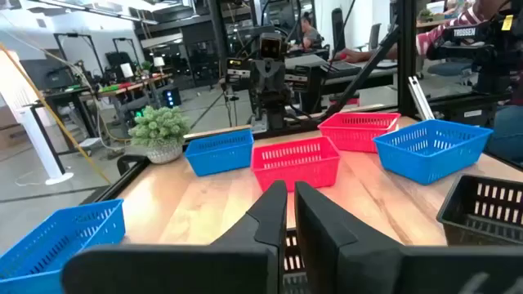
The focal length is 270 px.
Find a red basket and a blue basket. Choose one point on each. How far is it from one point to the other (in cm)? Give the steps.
Red basket: at (313, 152), depth ≈ 53.7 cm
Blue basket: at (84, 225), depth ≈ 42.9 cm
Difference across the image ≈ 41.2 cm
Depth difference = 53.7 - 42.9 = 10.8 cm
Distance = √(difference across the image² + depth difference²) = √(41.2² + 10.8²) = 42.6 cm
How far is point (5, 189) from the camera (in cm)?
320.5
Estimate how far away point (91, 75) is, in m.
3.873
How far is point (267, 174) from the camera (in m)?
0.443
